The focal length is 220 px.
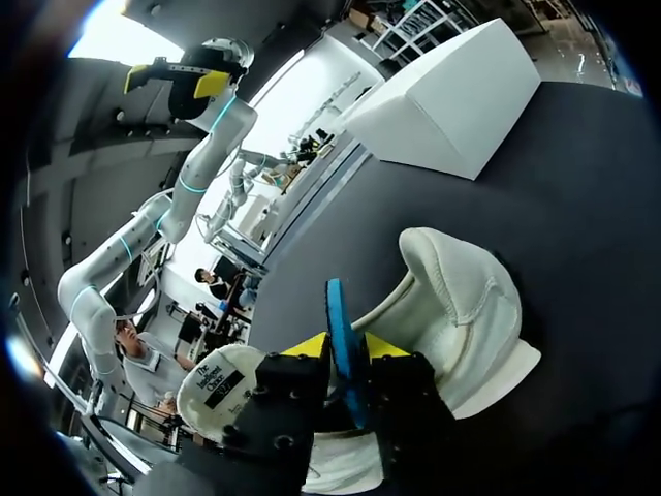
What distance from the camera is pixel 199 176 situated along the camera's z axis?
0.413 metres

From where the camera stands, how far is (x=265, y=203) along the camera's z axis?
14.083 ft

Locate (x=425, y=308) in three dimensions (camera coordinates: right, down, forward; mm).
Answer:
(48, 33, 123)

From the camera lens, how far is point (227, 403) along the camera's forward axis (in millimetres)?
104

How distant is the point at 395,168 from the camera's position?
446mm

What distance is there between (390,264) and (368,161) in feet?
1.489

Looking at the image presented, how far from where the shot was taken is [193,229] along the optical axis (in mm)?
4212

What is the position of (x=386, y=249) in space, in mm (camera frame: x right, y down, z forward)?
(59, -7, 314)

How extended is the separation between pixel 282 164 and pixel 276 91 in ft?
10.970

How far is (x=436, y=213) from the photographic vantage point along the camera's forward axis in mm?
267

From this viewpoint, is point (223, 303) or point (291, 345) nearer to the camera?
point (291, 345)

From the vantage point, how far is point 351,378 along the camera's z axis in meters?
0.087

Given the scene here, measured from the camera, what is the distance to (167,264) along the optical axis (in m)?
4.368

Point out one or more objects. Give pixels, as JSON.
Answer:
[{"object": "insole", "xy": [337, 311]}]

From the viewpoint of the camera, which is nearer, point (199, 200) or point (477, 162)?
point (477, 162)

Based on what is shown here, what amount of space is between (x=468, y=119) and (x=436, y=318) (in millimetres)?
231

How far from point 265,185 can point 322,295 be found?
4351mm

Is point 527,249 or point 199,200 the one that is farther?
point 199,200
